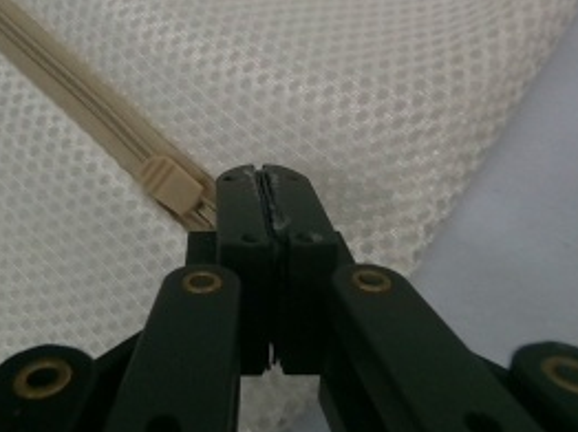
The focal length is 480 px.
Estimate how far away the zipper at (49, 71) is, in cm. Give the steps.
Actual span ~ 1.2 cm
Edge pixels: (37, 85), (68, 53)
Span in pixels = sqrt((68 - 37)**2 + (85 - 53)**2) = 45 px
Depth = focal length * actual span / span in pixels = 480 * 1.2 / 45 = 12.8 cm
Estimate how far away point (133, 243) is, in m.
0.108
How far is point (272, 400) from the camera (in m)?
0.092
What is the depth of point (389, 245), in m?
0.098
